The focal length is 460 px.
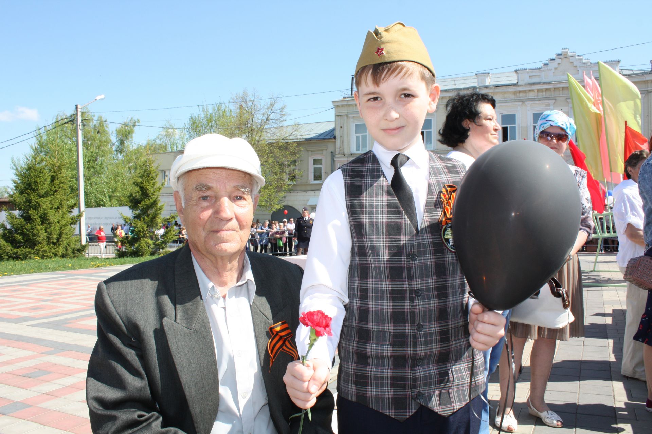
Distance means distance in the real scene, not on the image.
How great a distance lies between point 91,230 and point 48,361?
25607mm

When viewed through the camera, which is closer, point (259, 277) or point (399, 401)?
point (399, 401)

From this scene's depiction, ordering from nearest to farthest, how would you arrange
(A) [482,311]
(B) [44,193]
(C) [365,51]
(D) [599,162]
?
(A) [482,311], (C) [365,51], (D) [599,162], (B) [44,193]

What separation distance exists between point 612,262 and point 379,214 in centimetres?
1485

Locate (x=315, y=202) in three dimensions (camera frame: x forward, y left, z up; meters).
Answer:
(31.06, 0.73, 1.01)

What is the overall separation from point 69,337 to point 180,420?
17.6 ft

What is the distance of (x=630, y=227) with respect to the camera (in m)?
3.78

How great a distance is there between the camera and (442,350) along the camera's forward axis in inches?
59.2

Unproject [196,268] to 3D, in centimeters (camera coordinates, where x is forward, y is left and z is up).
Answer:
(190, 54, -21)

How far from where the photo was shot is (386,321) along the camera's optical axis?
1485 mm

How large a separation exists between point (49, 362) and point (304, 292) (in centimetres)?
471

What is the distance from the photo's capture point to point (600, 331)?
563cm

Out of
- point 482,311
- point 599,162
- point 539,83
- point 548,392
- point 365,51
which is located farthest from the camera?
point 539,83

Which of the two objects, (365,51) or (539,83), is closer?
(365,51)

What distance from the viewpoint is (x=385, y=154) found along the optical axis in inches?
65.6

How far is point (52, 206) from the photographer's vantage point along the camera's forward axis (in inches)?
743

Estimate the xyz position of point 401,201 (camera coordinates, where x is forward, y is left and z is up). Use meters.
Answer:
(1.56, -0.26, 0.05)

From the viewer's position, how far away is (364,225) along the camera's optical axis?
1529 millimetres

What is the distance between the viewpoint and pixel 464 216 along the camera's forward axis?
132 cm

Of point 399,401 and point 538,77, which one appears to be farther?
point 538,77

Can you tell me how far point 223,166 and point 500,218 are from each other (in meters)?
1.05

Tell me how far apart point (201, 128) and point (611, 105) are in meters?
30.0

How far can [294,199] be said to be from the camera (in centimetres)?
3216
